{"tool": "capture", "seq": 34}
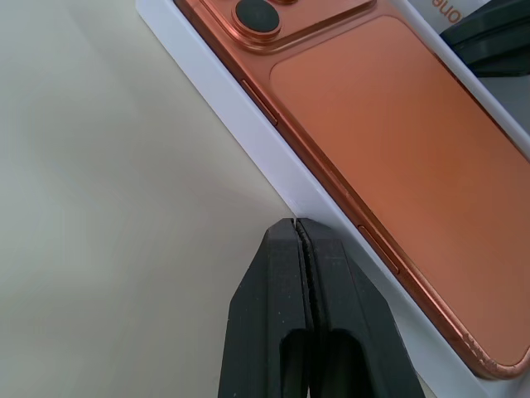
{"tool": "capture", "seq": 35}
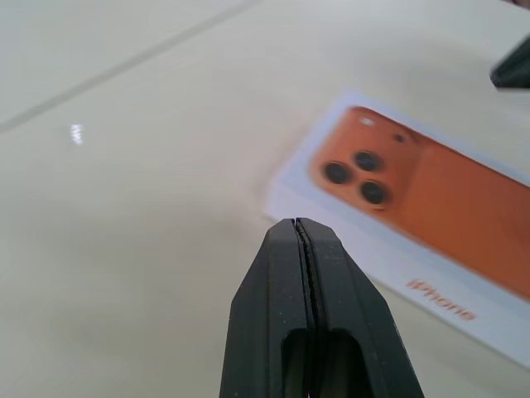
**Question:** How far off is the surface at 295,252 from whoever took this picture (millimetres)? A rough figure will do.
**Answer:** I'd say 73 mm.

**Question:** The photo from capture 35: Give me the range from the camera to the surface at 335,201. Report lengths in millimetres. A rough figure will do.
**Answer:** The camera is 149 mm from the surface at 335,201.

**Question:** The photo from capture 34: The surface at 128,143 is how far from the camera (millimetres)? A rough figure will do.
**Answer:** About 100 mm.

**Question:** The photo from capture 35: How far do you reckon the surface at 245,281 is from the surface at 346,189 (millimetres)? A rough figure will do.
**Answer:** 94 mm or so.

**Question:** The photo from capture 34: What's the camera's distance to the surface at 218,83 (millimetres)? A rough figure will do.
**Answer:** About 100 mm.

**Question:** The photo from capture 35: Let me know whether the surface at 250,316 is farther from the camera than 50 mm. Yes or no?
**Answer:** Yes

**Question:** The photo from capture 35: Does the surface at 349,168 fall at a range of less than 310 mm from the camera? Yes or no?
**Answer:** Yes

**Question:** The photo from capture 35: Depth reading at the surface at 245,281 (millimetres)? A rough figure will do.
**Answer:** Around 70 mm.

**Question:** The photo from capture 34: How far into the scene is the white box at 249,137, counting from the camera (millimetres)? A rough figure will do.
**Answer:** It's about 99 mm away.

